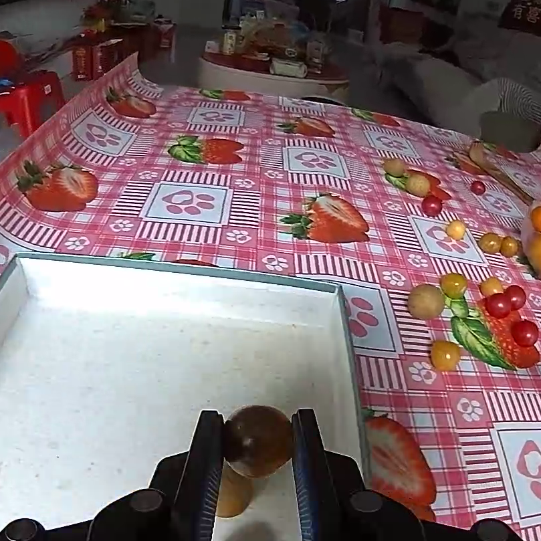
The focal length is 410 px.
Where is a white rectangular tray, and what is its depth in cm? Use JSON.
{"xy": [85, 370], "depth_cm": 21.7}
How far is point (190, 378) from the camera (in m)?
0.224
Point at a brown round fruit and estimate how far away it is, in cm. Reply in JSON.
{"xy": [259, 430], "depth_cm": 11.3}
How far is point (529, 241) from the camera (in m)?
0.352
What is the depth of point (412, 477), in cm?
20.0
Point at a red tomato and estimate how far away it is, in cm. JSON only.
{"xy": [523, 331], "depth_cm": 27.8}
